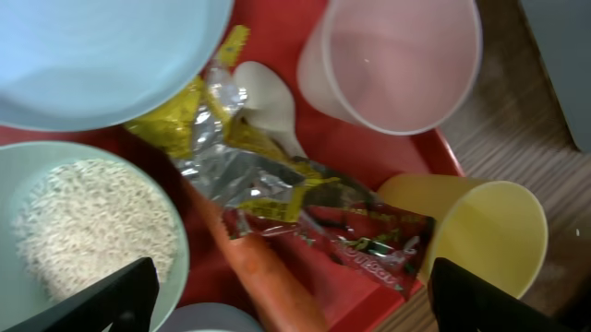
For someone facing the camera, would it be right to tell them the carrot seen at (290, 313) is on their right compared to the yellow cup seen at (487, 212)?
yes
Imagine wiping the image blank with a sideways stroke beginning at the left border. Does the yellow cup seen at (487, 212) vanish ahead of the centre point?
no
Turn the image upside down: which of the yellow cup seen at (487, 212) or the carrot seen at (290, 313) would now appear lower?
the yellow cup
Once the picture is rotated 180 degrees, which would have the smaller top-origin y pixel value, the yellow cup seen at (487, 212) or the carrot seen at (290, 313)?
the carrot
